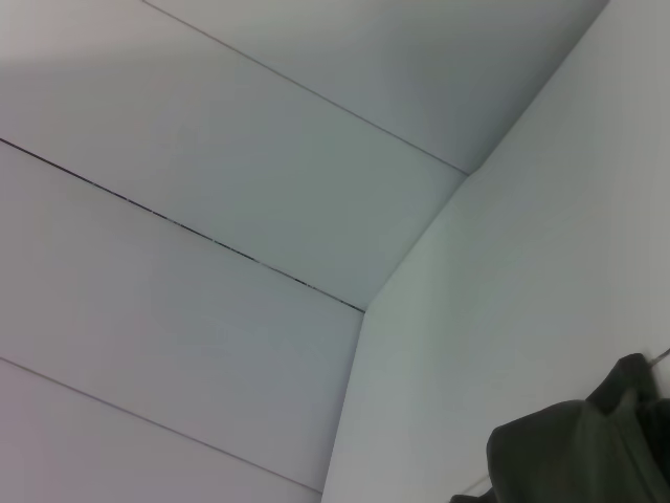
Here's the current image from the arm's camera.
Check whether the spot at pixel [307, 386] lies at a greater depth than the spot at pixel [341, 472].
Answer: yes
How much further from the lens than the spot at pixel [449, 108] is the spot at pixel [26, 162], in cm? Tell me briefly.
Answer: Close to 16.5 cm.
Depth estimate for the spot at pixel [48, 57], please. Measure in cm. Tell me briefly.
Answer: I'd estimate 105.5 cm.
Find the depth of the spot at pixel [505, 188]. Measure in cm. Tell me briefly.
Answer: About 89.5 cm from the camera.
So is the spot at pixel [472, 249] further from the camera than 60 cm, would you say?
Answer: yes
